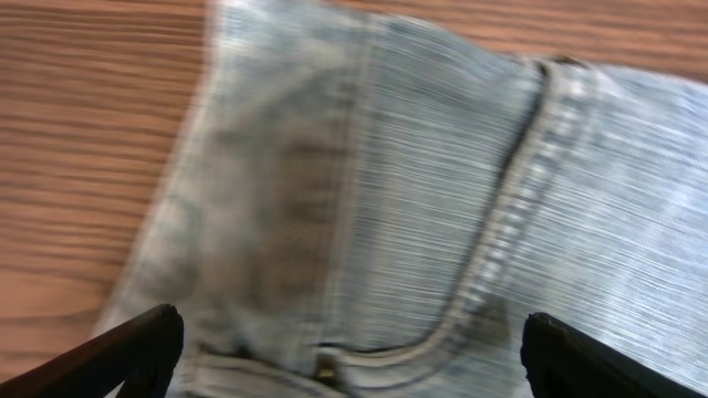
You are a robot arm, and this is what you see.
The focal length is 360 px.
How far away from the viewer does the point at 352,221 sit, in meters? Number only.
0.114
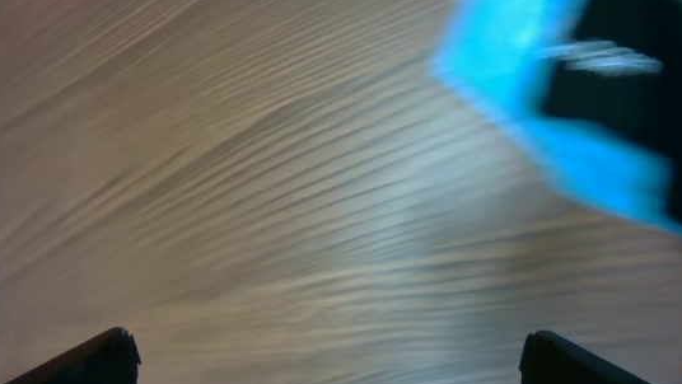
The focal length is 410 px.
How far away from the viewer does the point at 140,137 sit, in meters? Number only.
0.333
